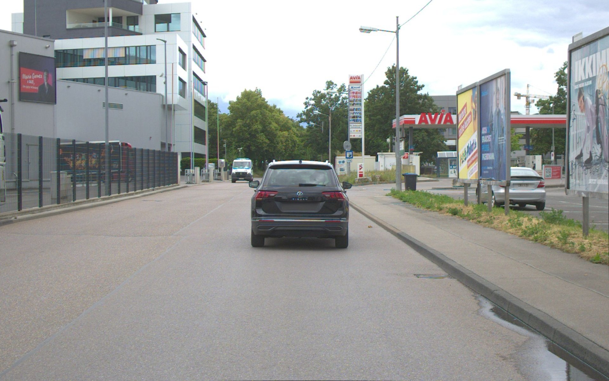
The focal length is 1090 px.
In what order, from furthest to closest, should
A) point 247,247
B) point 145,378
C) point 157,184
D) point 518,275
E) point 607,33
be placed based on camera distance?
point 157,184 > point 247,247 > point 607,33 > point 518,275 > point 145,378

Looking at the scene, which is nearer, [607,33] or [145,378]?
[145,378]

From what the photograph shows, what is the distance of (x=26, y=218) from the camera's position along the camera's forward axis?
1082 inches

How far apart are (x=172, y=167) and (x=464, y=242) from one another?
4425 cm

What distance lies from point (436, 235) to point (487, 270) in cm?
728

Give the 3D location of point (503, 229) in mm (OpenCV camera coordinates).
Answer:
(4342, 914, 23490)

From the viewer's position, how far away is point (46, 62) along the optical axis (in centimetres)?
6872

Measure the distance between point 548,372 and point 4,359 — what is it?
4.20 meters

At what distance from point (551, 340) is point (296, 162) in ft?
33.2

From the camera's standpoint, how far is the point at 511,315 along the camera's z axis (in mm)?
11887

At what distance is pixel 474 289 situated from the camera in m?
13.9

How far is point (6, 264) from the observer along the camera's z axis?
53.6 ft

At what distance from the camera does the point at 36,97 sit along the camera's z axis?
67655 mm

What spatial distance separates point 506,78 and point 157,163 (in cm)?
3202

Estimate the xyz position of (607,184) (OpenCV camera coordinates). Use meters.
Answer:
(5.18, -0.04, 18.42)

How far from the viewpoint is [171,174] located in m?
62.9

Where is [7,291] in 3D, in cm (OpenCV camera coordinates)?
(-352, 124, 1299)

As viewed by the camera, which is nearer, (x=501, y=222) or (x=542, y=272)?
(x=542, y=272)

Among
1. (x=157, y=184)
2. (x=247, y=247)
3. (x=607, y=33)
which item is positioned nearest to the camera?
(x=607, y=33)

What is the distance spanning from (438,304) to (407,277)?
2.85 meters

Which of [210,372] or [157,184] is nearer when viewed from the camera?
[210,372]

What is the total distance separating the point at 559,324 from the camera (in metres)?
9.87

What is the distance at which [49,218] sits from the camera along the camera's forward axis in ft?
96.3
